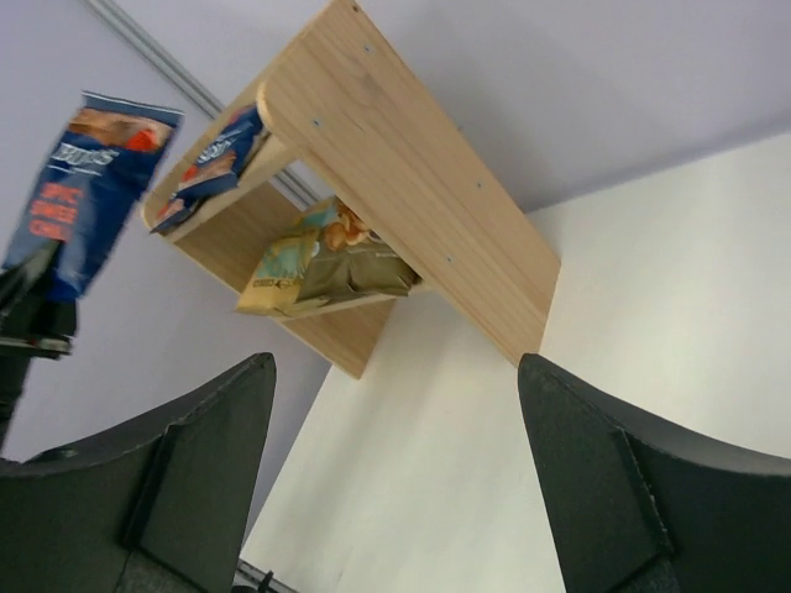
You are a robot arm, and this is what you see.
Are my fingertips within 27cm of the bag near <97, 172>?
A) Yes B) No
B
